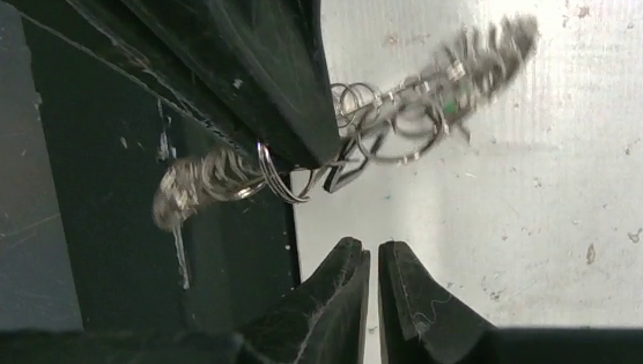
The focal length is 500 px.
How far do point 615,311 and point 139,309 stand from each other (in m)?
0.269

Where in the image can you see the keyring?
(404,99)

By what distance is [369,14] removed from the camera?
24.7 centimetres

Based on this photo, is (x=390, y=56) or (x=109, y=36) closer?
(x=109, y=36)

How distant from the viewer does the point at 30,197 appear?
1.010 ft

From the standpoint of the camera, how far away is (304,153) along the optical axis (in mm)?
102

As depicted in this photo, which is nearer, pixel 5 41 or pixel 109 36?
pixel 109 36

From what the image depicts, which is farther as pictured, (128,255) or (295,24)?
(128,255)

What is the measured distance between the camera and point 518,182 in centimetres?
24.7

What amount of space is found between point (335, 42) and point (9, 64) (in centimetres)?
18.1

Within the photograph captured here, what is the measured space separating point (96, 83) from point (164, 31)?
230 millimetres

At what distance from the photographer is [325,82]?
106mm

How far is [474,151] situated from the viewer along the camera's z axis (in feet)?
0.817

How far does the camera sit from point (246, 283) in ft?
0.954

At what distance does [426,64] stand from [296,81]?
16.7 centimetres

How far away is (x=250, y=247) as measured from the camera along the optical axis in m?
0.286

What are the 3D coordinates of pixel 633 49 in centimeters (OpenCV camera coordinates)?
(14.9, -6.4, 22.3)

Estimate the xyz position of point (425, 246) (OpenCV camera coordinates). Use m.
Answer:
(0.056, 0.035, 0.265)
